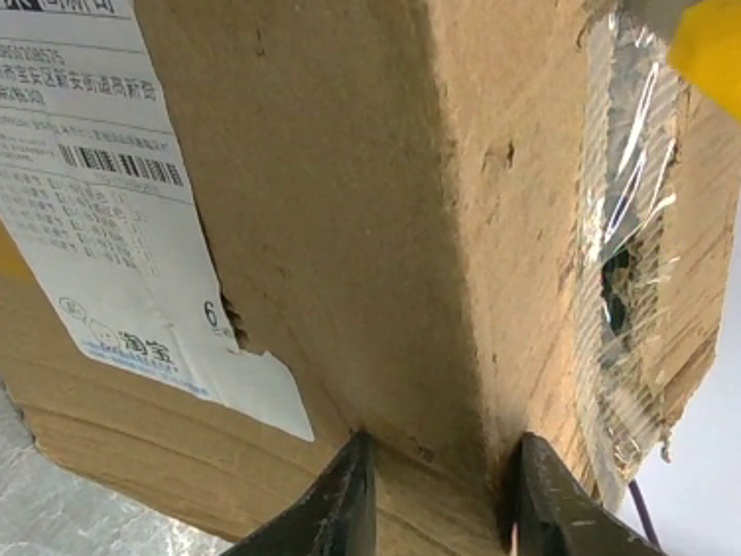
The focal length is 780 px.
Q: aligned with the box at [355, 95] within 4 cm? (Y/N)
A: N
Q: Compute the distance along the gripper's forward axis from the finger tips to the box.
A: About 0.6 cm, forward only.
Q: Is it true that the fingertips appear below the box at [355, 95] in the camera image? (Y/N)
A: Y.
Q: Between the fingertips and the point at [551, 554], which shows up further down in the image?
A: In the image, the point at [551, 554] appears further down.
